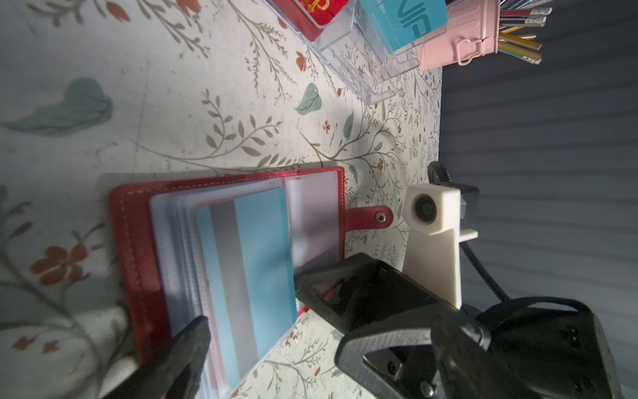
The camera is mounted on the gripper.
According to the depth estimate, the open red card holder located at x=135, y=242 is 8.7 centimeters from the camera.
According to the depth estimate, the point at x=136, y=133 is 8.9 centimeters from the camera.
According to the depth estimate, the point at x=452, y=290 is 16.0 centimeters from the camera.
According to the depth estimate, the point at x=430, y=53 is 38.2 centimeters from the camera.
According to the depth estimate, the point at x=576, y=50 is 50.2 centimeters from the camera.
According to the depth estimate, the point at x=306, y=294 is 16.4 centimeters from the camera.
